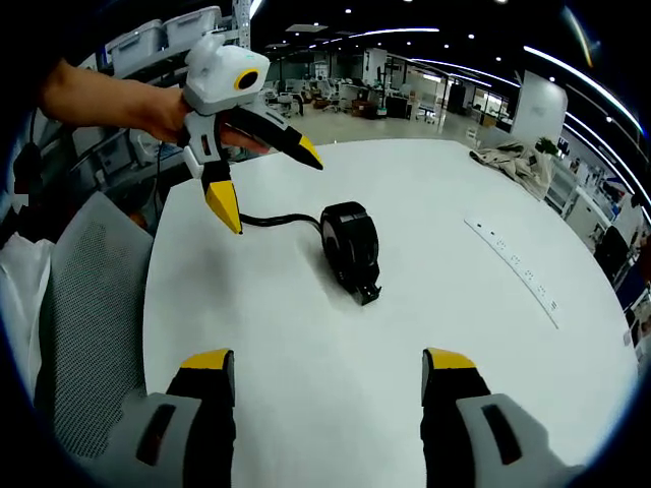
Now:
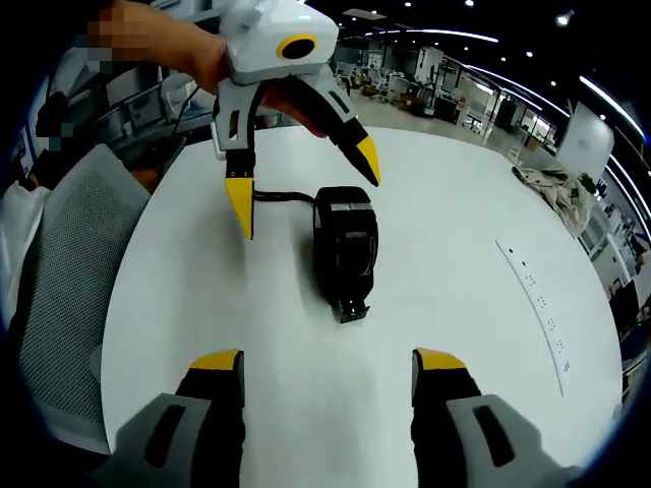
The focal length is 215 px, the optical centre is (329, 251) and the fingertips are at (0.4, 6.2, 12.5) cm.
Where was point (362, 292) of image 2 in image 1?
[373, 277]
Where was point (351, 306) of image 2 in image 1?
[366, 290]
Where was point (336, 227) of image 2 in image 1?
[346, 233]
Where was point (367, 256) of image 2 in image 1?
[372, 250]
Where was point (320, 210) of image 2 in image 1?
[332, 223]
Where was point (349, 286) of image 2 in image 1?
[362, 275]
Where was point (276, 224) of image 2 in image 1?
[284, 242]
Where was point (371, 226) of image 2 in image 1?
[371, 228]
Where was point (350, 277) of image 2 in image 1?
[362, 268]
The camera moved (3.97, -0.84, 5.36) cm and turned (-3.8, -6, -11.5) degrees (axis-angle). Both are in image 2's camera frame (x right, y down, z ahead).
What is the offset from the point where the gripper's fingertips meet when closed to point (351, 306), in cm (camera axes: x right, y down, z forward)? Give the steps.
Same point in image 1: (366, 290)
Lens distortion: small
Corrected for the turn = (366, 290) rotated by (3.8, 6, 11.5) degrees = (382, 285)
Parallax in x = 382 - 351 = 31 px
Pixels from centre = 382 - 329 = 53 px
Depth = (focal length * move right - pixels from centre * move ahead) / parallax = (215 * 3.97 - 53 * 5.36) / 31 = (853.55 - 284.08) / 31 = 569.47 / 31 = 18.4 cm
Right of the camera = (x - centre x) * depth / focal length = (351 - 329) * 18.4 / 215 = 1.9 cm
Down from the camera = (y - centre y) * depth / focal length = (306 - 251) * 18.4 / 215 = 4.7 cm
Offset = (right, down, depth) - fingertips = (1.9, 4.7, 18.4) - (0.4, 6.2, 12.5) = (1.5, -1.5, 5.9) cm
Between the fingers? no
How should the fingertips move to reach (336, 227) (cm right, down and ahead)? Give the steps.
Same point in image 1: (346, 233)
Lens distortion: small
Corrected for the turn = (346, 233) rotated by (3.8, 6, 11.5) degrees = (374, 224)
Parallax in x = 374 - 336 = 38 px
Pixels from centre = 374 - 329 = 45 px
Depth = (focal length * move right - pixels from centre * move ahead) / parallax = (215 * 3.97 - 45 * 5.36) / 38 = (853.55 - 241.2) / 38 = 612.35 / 38 = 16.1 cm
Right of the camera = (x - centre x) * depth / focal length = (336 - 329) * 16.1 / 215 = 0.5 cm
Down from the camera = (y - centre y) * depth / focal length = (227 - 251) * 16.1 / 215 = -1.8 cm
Offset = (right, down, depth) - fingertips = (0.5, -1.8, 16.1) - (0.4, 6.2, 12.5) = (0.1, -8.0, 3.6) cm
Between the fingers? no
